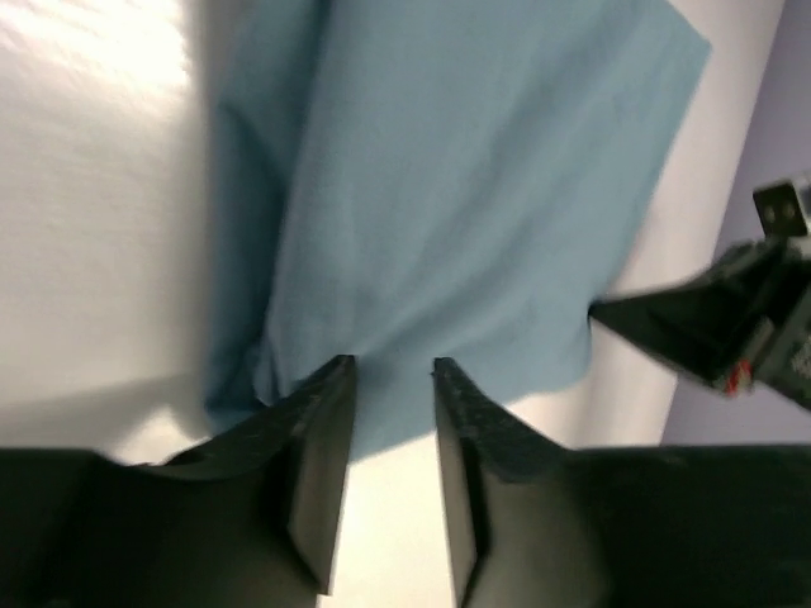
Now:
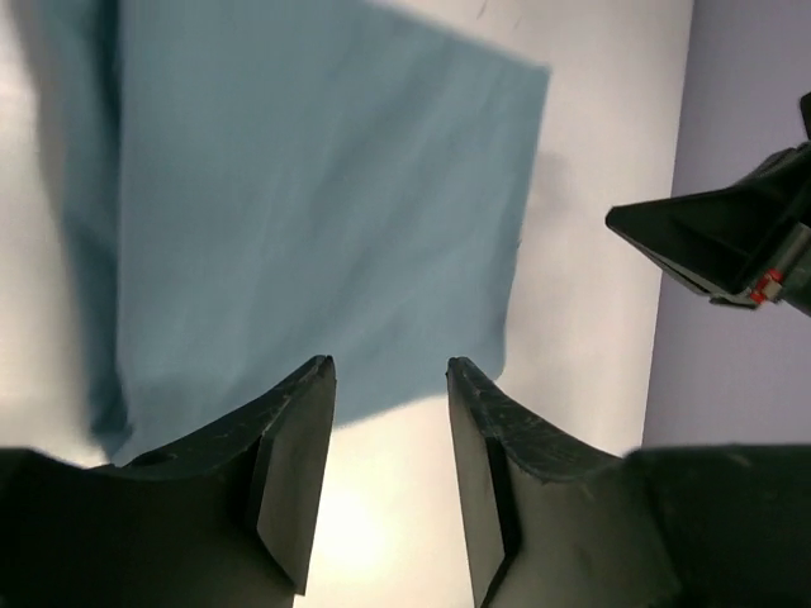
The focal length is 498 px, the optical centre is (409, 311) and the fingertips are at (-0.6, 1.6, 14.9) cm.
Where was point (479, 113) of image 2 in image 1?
[645, 80]
